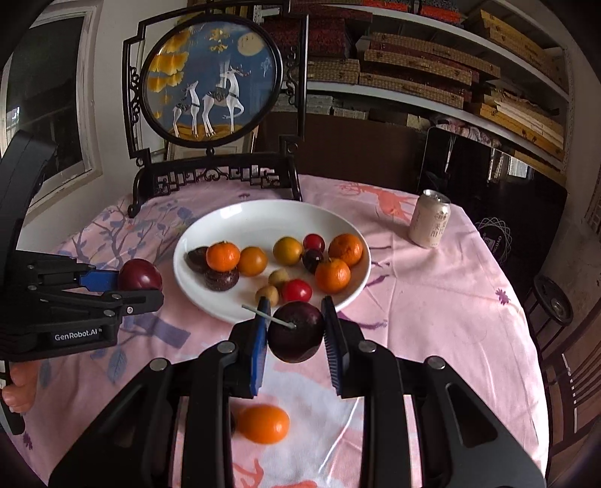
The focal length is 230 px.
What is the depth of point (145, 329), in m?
0.208
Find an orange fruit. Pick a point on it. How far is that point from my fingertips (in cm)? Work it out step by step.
Where the fingertips would meet: at (299, 308), depth ≈ 12.9 cm
Orange fruit: at (222, 255), depth ≈ 24.1 cm
Forward = object depth − fingertip depth = 24.1 − 12.9 = 11.2 cm
Right of the fingertips ≈ -8.2 cm
Down from the fingertips ≈ -2.6 cm
Distance = √(forward² + right² + down²) = √(11.2² + (-8.2)² + (-2.6)²) = 14.1 cm
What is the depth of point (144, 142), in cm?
110.7
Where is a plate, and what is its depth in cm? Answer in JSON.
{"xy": [255, 222], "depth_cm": 38.0}
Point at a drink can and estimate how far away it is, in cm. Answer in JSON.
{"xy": [432, 207], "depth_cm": 32.9}
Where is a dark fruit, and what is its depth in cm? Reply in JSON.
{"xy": [291, 346], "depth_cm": 9.6}
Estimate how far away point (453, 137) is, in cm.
77.4
